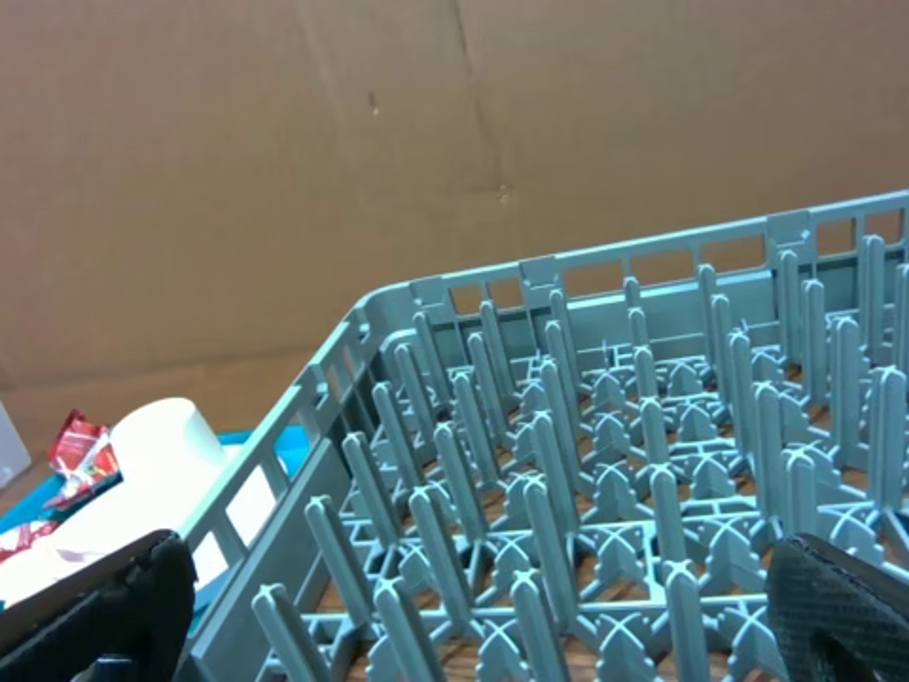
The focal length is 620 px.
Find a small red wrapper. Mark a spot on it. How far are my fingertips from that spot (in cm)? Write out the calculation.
Where the fingertips would meet: pixel (478, 564), depth ≈ 9.5 cm
Small red wrapper: pixel (82, 461), depth ≈ 53.4 cm
Forward = object depth − fingertip depth = 53.4 − 9.5 = 43.9 cm
Right of the fingertips ≈ -34.8 cm
Down from the fingertips ≈ 7.3 cm
Distance = √(forward² + right² + down²) = √(43.9² + (-34.8)² + 7.3²) = 56.5 cm
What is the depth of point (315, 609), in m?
0.344
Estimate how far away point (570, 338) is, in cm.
50.0
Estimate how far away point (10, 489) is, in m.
0.586
